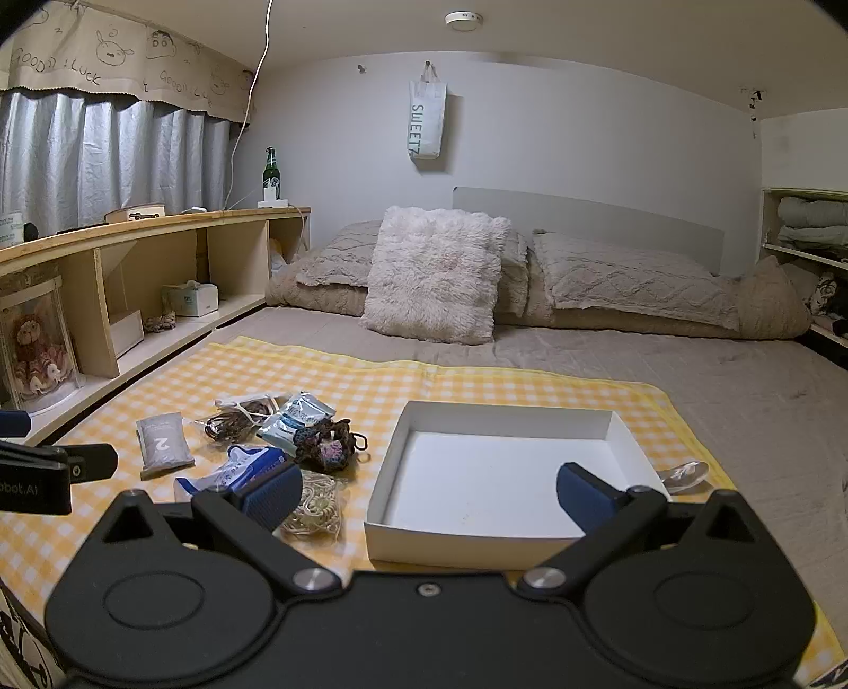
Input: Sliding the camera sideways to get the white box at (125,326) out of the shot quickest, which way should it move, right or left?
Output: right
Input: Sharing only one half of the picture, right or left, which half would mostly leave out the tissue box at (192,297)?
Output: right
Input: To keep a napkin apart from the white box at (125,326), which side of the photo, left or right, should it be placed on?
Output: right
